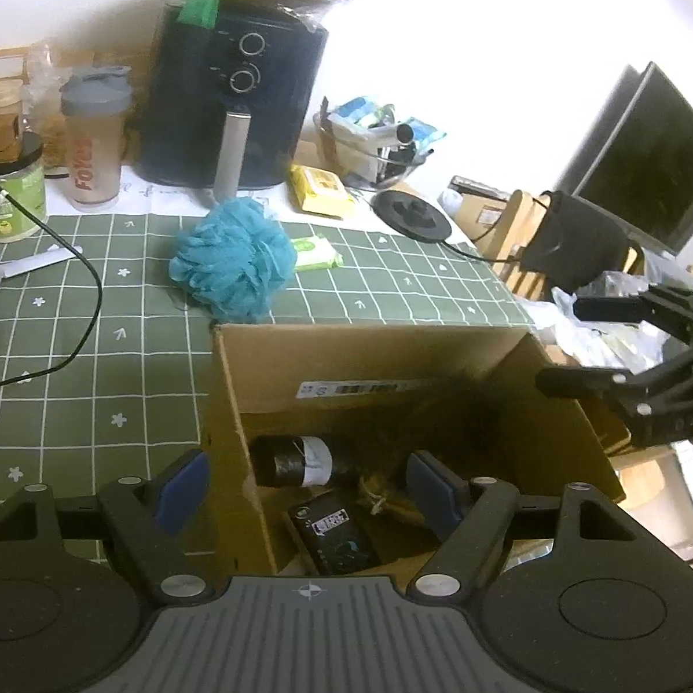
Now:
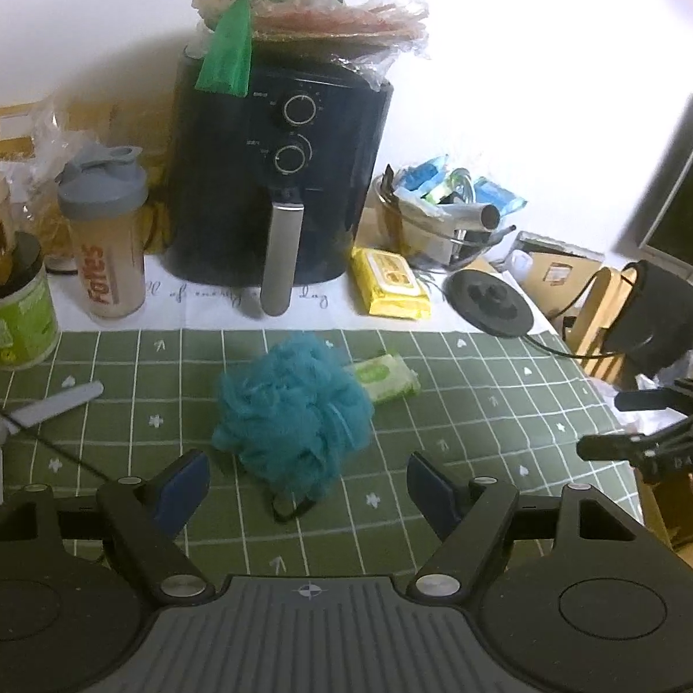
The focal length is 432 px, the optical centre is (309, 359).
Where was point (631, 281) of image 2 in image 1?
[546, 205]
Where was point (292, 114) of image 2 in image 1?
[246, 47]
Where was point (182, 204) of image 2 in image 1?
[155, 117]
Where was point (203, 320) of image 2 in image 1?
[166, 209]
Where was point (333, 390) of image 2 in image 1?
[266, 237]
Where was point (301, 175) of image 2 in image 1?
[251, 94]
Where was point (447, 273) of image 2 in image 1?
[375, 191]
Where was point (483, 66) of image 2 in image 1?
[421, 27]
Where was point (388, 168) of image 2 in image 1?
[325, 99]
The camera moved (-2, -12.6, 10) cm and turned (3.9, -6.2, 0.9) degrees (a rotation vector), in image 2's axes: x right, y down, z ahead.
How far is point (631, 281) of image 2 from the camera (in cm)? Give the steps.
Match in image 1: (546, 205)
Lens distortion: too large to triangulate
Depth by eye ≈ 56.9 cm
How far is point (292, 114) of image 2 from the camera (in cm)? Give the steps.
Match in image 1: (246, 47)
Lens distortion: too large to triangulate
Depth by eye ≈ 36.6 cm
